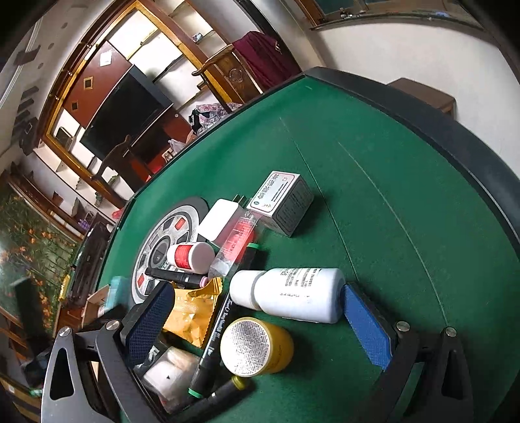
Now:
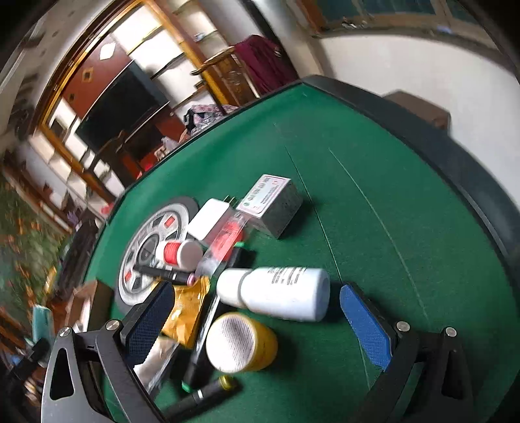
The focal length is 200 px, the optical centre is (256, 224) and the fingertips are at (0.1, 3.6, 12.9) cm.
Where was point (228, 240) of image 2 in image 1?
[240, 241]
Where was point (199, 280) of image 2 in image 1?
[211, 281]
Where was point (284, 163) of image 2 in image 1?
[293, 158]
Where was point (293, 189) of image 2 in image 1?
[304, 184]
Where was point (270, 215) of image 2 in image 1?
[281, 212]
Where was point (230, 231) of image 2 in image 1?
[241, 231]
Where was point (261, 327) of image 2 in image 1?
[276, 330]
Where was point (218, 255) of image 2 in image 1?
[230, 256]
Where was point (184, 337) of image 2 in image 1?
[199, 339]
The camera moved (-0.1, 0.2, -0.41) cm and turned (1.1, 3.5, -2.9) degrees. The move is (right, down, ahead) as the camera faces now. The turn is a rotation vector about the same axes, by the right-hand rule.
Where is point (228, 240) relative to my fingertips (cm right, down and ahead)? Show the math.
Match in image 1: (240, 241)
Lens distortion: small
With the camera's turn undone = (240, 241) rotated by (-1.1, -3.5, 2.9) degrees = (227, 244)
Shift in y = 244 - 240 = 4 px, too small to triangulate
Estimated depth ≈ 19.0 cm
Right of the camera = (x - centre x) × depth / focal length = (228 - 256) × 19.0 / 200 = -2.7 cm
Down from the camera = (y - centre y) × depth / focal length = (240 - 224) × 19.0 / 200 = 1.5 cm
From the fingertips = (right, down, depth) - fingertips = (-2.7, 1.5, 19.0) - (0.1, 3.6, 12.9) = (-2.8, -2.1, 6.1) cm
If I closed now, would that point be between the fingertips? no
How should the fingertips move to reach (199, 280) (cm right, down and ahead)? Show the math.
Match in image 1: (211, 281)
Lens distortion: small
With the camera's turn undone = (211, 281) rotated by (-1.1, -3.5, 2.9) degrees = (195, 283)
Shift in x = 195 - 199 = -4 px, too small to triangulate
Estimated depth ≈ 17.2 cm
Right of the camera ≈ -5.2 cm
Down from the camera ≈ 5.0 cm
From the fingertips = (right, down, depth) - fingertips = (-5.2, 5.0, 17.2) - (0.1, 3.6, 12.9) = (-5.3, 1.4, 4.3) cm
If I closed now, would that point be between the fingertips? no
